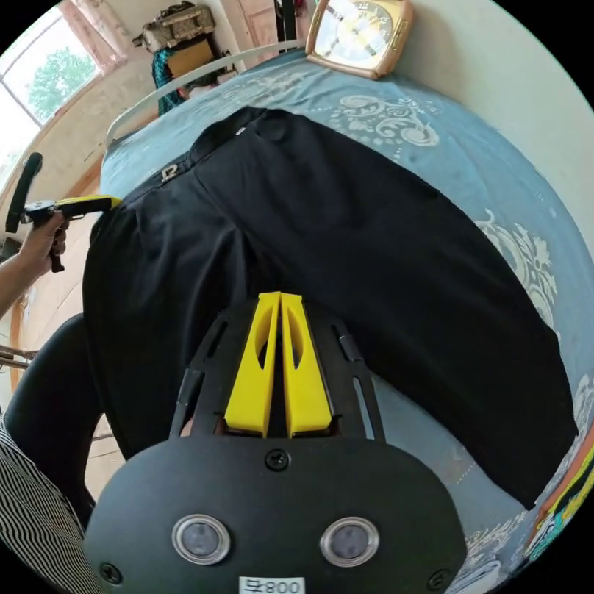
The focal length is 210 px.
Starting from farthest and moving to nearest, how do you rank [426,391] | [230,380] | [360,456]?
[426,391]
[230,380]
[360,456]

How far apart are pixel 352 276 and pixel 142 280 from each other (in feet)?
0.684

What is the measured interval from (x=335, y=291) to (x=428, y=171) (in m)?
0.200

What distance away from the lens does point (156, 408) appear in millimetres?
142

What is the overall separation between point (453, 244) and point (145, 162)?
1.645ft

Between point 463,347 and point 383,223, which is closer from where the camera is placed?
point 463,347

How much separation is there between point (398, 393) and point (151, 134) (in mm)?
670

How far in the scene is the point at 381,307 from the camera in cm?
15.2

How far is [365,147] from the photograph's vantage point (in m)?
0.205

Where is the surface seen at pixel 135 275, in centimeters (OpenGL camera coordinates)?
(-17.8, 2.5, -18.7)

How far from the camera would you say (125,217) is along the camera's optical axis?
21.5 cm

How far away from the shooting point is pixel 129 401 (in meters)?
0.145

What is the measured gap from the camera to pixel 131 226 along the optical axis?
0.209 m

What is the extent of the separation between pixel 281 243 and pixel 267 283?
3.8cm

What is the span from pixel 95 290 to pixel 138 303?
0.285ft

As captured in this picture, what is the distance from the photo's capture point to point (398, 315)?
0.149 metres

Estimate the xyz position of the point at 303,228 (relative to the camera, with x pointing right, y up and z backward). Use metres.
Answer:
(0.007, 0.061, -0.179)

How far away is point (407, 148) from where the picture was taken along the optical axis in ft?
0.697

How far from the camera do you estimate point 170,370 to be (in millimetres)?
151

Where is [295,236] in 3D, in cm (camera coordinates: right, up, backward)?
(-0.1, 5.3, -17.7)

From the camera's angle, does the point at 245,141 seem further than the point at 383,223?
Yes

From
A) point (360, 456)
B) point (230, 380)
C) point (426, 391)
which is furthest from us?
point (426, 391)
